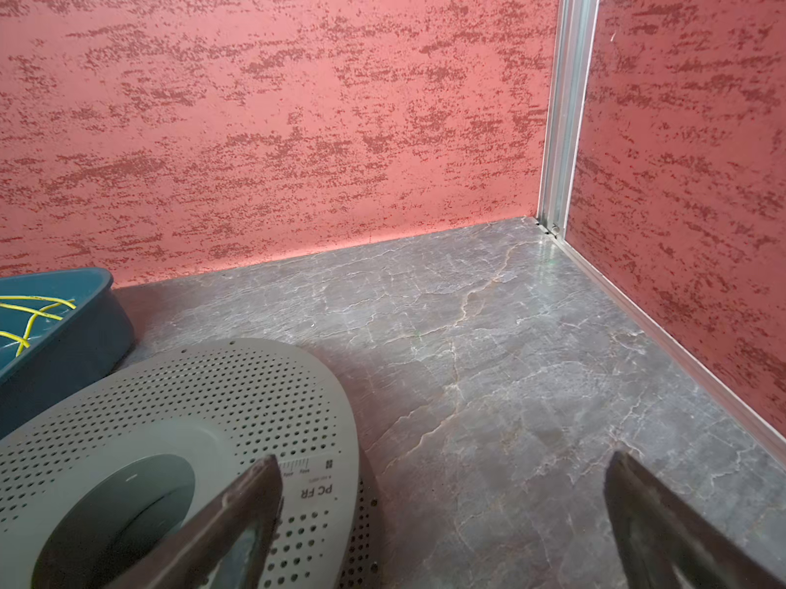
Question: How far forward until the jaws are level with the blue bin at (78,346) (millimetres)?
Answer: 155 mm

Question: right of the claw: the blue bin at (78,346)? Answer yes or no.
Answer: No

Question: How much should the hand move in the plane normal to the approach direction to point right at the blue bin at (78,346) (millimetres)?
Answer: Left by 282 mm; down by 71 mm

